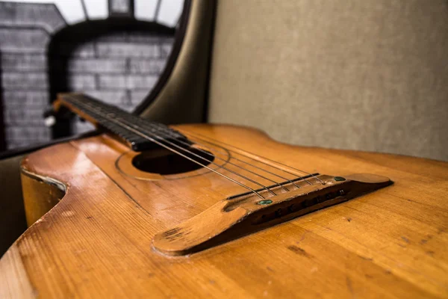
camera depth of the guitar bridge (cm) ... 37.7
camera depth of the sound hole (cm) ... 58.3
camera depth of the spot at pixel (437,249) (cm) ... 34.7
camera depth of the spot at pixel (365,130) (cm) ... 62.0
camera depth of the spot at pixel (218,100) (cm) ... 81.6
camera depth of the spot at pixel (225,57) (cm) ... 78.7
distance the sound hole at pixel (172,161) to the spot at pixel (365,130) (cm) ... 24.4
Distance (the spot at pixel (225,57), the guitar bridge at pixel (263,210)) (cm) ... 45.4
